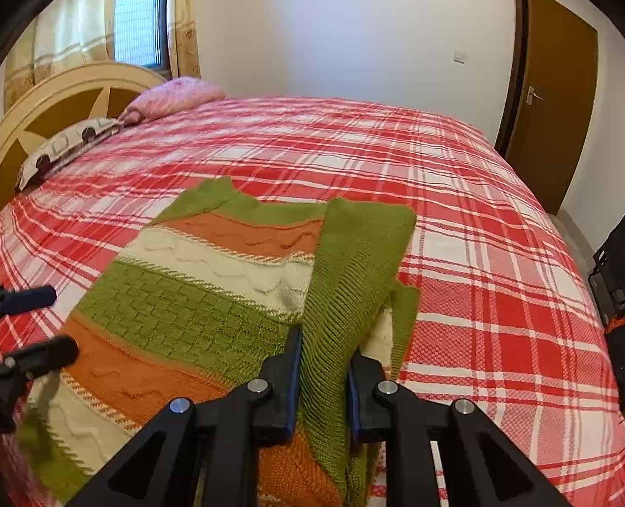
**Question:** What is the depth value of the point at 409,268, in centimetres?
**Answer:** Looks like 19.6 centimetres.

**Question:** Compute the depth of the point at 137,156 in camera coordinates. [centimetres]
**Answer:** Depth: 49.2 centimetres.

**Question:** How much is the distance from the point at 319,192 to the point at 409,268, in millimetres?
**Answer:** 143 millimetres

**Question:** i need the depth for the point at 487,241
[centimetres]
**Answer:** Approximately 22.8 centimetres.

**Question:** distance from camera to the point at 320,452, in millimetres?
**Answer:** Maybe 76 millimetres.

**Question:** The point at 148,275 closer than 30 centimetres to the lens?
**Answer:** Yes

